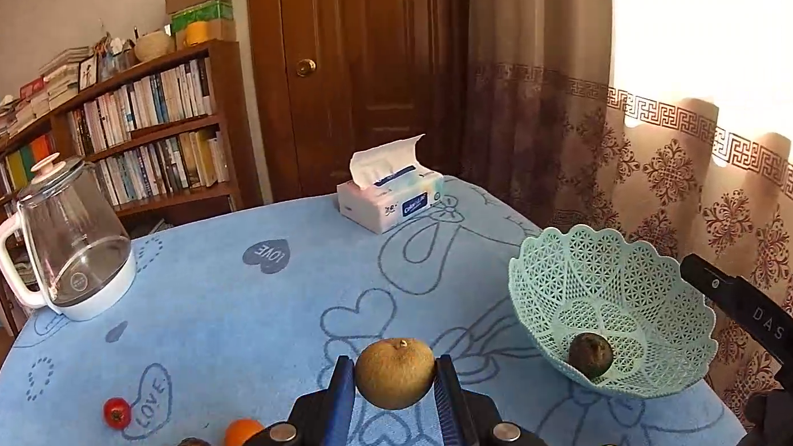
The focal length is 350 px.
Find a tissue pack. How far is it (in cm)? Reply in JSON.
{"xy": [392, 189], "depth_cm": 45.9}
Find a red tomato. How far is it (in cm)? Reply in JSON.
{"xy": [117, 410], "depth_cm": 21.8}
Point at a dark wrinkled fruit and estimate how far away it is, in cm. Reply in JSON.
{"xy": [589, 351], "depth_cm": 25.6}
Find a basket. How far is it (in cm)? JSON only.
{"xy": [576, 282], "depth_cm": 35.5}
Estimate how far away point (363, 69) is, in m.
1.15
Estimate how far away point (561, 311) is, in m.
0.33
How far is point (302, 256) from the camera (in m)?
0.42
